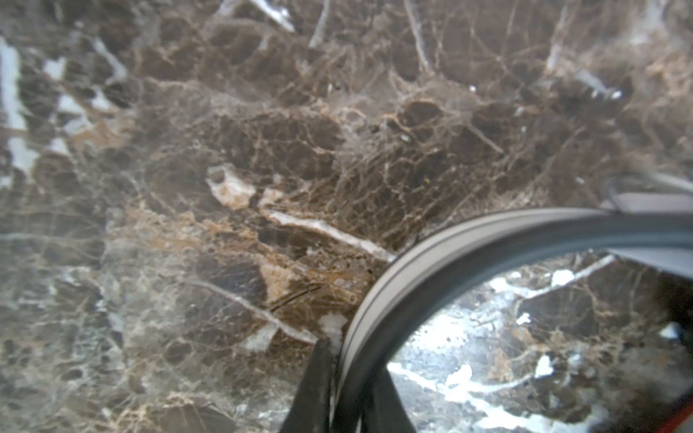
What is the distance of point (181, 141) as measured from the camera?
0.277 ft

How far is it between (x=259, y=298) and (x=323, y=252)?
3.0 cm

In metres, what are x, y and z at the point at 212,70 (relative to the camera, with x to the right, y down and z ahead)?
(-0.044, -0.046, 0.082)

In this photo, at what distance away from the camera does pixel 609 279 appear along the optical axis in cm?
10.5

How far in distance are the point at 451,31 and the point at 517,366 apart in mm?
131

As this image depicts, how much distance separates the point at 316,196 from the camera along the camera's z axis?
9.0 cm

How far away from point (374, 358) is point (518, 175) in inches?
3.31

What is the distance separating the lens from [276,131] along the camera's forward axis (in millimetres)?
86

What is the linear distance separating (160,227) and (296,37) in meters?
0.079

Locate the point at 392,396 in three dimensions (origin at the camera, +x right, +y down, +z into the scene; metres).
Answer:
(0.013, 0.044, 0.063)

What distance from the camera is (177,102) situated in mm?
83

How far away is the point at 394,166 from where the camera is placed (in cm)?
9.1

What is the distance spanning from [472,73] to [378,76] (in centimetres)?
3.5

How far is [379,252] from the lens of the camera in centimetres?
9.5

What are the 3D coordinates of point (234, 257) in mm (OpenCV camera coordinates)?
(-41, 14, 91)

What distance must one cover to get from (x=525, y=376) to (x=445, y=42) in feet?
0.442

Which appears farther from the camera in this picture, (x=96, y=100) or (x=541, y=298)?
(x=541, y=298)

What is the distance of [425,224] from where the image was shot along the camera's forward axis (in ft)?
0.312

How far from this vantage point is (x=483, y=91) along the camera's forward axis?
9.0 centimetres

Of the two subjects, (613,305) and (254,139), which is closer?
(254,139)
